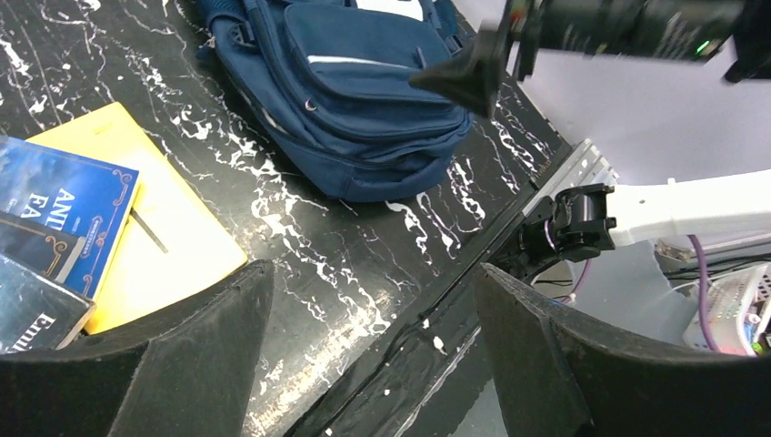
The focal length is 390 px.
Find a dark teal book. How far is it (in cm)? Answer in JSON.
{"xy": [44, 248], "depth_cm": 32.4}
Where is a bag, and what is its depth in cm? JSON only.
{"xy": [319, 56], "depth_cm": 43.8}
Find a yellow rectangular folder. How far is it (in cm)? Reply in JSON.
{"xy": [177, 252], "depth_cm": 39.2}
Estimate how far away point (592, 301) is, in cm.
63.2
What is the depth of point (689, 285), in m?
0.734
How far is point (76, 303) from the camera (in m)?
0.308
